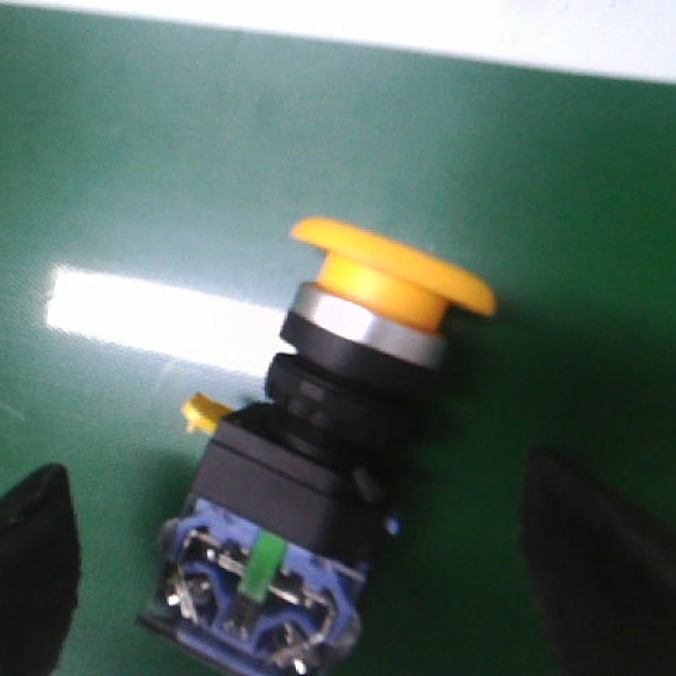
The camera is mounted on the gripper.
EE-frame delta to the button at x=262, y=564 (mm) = 8 left / 9 down / 2 back
